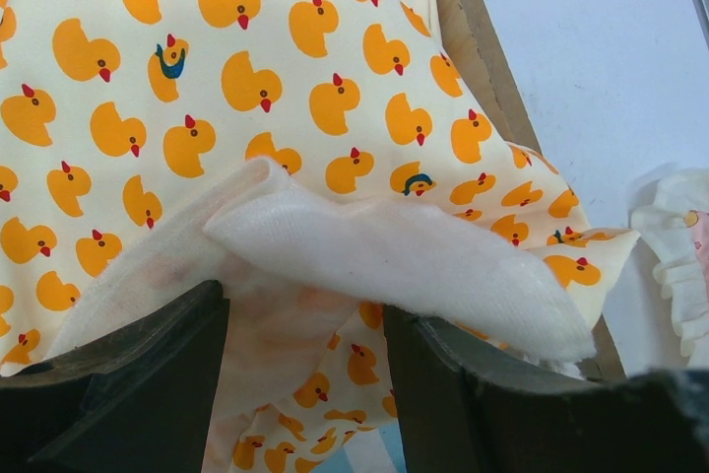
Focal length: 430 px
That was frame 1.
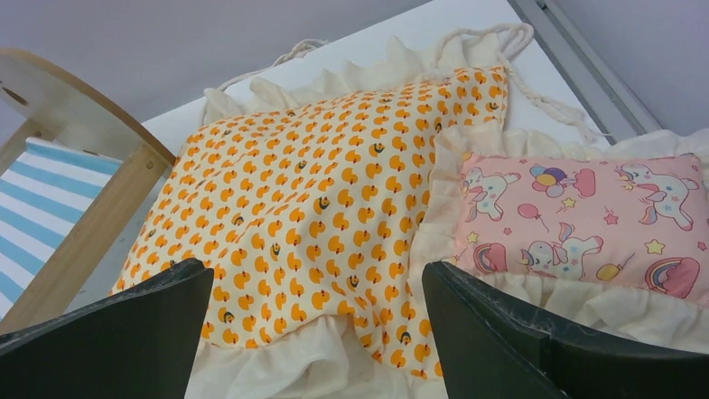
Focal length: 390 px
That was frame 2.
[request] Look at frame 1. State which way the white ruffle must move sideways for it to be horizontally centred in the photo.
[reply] left
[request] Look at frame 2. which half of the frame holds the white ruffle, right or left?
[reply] right
